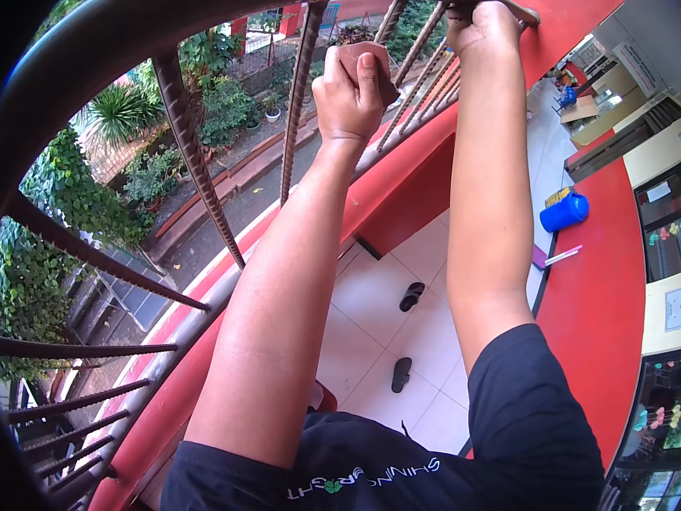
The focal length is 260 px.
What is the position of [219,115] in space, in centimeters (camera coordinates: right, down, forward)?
(-254.3, -276.9, 435.1)

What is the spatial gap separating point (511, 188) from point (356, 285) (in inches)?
67.87

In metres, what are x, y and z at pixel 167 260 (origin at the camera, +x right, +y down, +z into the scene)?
(-3.982, 0.111, 5.027)

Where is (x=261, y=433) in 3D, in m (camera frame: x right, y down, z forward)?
(-0.057, 0.118, 0.141)

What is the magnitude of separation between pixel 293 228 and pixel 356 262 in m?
1.71

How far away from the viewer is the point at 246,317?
186 mm

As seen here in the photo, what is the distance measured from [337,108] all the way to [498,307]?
0.27 m

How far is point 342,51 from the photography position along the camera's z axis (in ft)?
0.70

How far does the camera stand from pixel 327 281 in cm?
23.4

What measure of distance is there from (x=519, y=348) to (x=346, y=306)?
1702 mm

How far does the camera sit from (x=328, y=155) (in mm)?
269

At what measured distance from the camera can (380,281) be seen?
6.165 ft

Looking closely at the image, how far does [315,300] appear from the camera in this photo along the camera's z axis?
0.713 ft

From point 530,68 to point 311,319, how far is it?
41.90 inches

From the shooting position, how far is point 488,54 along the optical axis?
0.473ft

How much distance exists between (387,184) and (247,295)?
561mm

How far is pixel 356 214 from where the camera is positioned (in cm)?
62.6

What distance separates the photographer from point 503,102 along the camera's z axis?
157 millimetres
